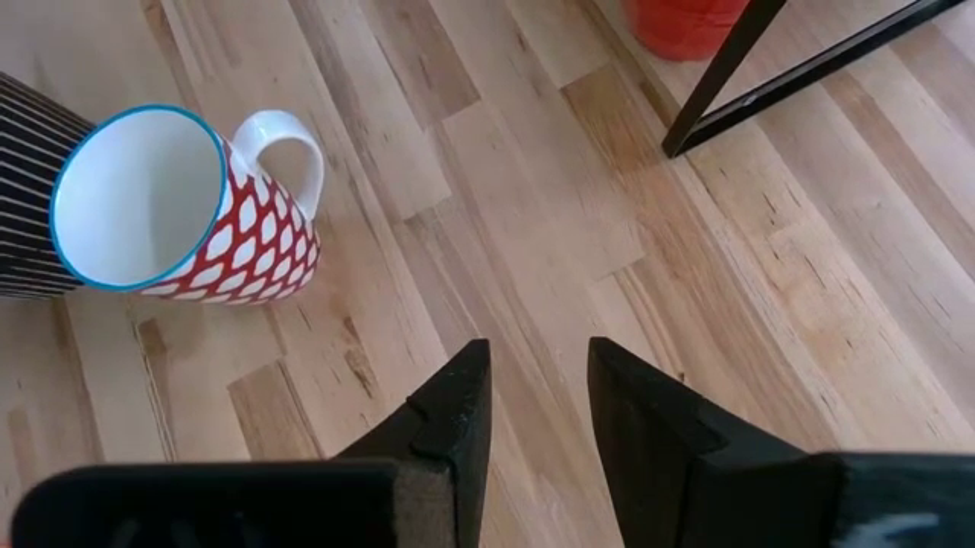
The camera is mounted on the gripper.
Does the striped pot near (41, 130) appear on the left or right relative to the tool tip? left
Tell me the sideways offset of the red-and-white patterned mug relative to the end effector. Round it. 17 cm to the left
How far should the fingers shift up or down, in the wrist frame, to be in line with the striped pot? Round it. 4 cm up
Tell me the distance from the viewpoint to the striped pot. Round it. around 28 cm
